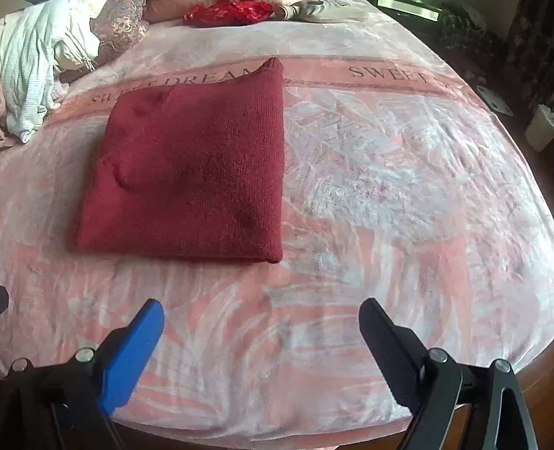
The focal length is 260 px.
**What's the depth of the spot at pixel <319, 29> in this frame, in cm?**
Around 56.6 centimetres.

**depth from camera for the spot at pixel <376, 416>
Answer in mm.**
The camera is 188 millimetres from the spot at pixel <376, 416>.

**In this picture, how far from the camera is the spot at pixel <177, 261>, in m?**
Estimated at 0.269 metres.

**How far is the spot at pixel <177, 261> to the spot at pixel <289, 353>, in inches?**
It's about 6.0 inches.

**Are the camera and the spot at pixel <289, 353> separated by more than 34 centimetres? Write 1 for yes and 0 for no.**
0

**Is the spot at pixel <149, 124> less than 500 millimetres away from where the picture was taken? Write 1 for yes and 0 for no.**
1

